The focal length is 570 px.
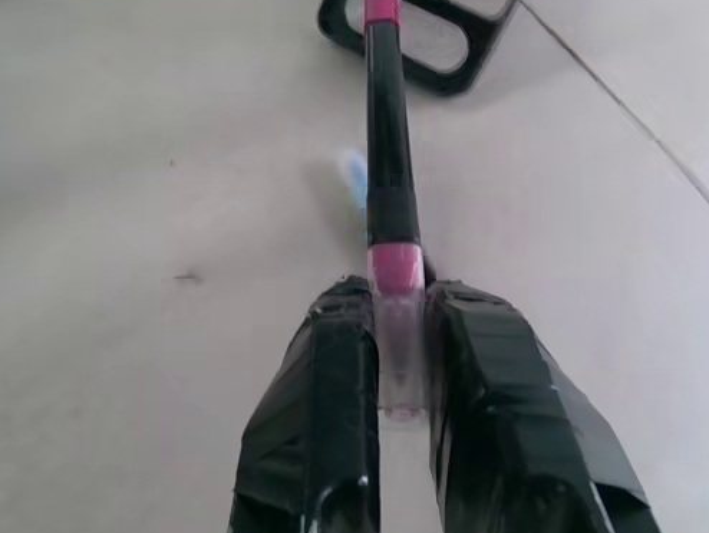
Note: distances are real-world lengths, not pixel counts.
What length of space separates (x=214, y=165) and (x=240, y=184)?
0.52 inches

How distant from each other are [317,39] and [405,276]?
0.620ft

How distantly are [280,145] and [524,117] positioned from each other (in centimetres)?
10.6

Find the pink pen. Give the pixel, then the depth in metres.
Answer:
(386,142), 0.111 metres

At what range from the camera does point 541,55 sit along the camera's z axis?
263mm

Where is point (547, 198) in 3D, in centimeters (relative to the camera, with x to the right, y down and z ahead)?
(7.5, -2.6, 22.1)

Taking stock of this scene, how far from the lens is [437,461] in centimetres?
8.2

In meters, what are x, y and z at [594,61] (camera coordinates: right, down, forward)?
(0.113, -0.097, 0.265)

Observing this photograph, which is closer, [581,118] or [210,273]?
[210,273]

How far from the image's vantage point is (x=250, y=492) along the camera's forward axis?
59mm

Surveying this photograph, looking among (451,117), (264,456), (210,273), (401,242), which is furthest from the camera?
(451,117)

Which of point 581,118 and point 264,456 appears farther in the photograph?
point 581,118

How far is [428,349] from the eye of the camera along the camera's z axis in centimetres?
8.8

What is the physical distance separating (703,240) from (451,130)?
0.107m

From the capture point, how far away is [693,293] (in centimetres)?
20.7

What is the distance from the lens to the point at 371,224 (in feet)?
0.336

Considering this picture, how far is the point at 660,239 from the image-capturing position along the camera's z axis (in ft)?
0.714

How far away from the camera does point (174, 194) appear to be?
0.203 meters
